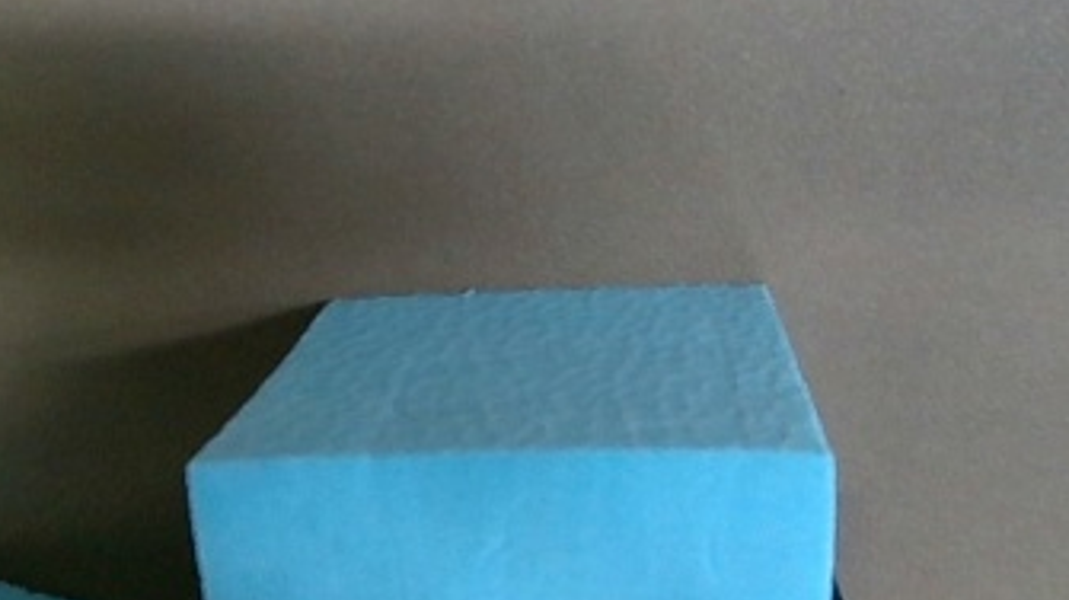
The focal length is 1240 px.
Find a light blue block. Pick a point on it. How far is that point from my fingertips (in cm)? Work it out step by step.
Where the fingertips would meet: at (548, 569), depth ≈ 16.4 cm
Light blue block: at (518, 528), depth ≈ 10.5 cm
Forward = object depth - fingertip depth = 10.5 - 16.4 = -5.9 cm
Right of the fingertips ≈ 0.1 cm
Down from the fingertips ≈ -2.5 cm
Total distance = sqrt(forward^2 + right^2 + down^2) = sqrt((-5.9)^2 + 0.1^2 + (-2.5)^2) = 6.4 cm
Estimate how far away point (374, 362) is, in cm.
13.2
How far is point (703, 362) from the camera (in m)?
0.130
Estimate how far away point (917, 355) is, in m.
0.170
